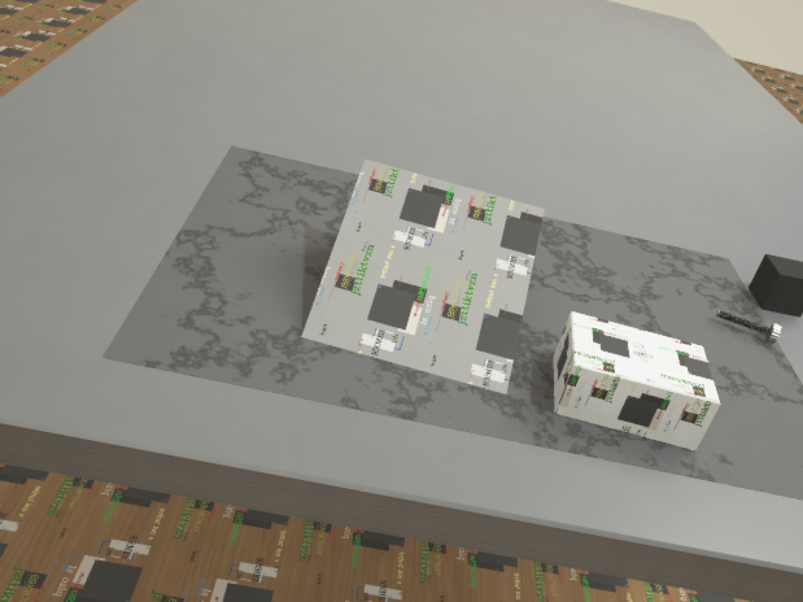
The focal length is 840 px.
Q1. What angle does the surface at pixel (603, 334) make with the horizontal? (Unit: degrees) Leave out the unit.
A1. 0

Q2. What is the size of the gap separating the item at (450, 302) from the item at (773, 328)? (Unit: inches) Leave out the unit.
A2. 6

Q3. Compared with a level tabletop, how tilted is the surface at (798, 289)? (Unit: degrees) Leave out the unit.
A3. 90

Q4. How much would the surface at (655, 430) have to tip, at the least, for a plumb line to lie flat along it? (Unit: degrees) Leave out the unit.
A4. 0

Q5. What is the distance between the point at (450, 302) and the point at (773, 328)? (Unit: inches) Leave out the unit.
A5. 10

